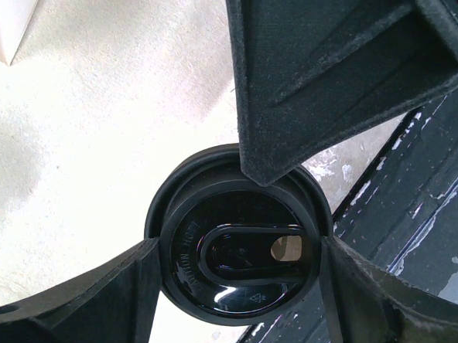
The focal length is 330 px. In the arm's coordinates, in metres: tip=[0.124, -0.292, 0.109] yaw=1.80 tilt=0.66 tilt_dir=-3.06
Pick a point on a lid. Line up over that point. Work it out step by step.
Lid: at (252, 294)
Going straight down, the gripper lands at: (242, 244)
Gap right in the picture ~ 0.003 m
Gap up in the picture ~ -0.021 m
Picture right, in the arm's axes = (cos(yaw), sin(yaw)) = (cos(1.80), sin(1.80)) = (-0.227, 0.974)
Picture up, in the arm's axes = (-sin(yaw), cos(yaw)) = (-0.974, -0.227)
Move = gap right * picture right + gap up * picture up = 0.003 * (-0.227, 0.974) + (-0.021) * (-0.974, -0.227) = (0.020, 0.008) m
Goal = tip + move = (0.124, -0.292) + (0.020, 0.008) = (0.144, -0.284) m
Length of the move = sqrt(0.020**2 + 0.008**2) = 0.022 m
Lined up already (within 0.02 m)? 0.022 >= 0.02, so no
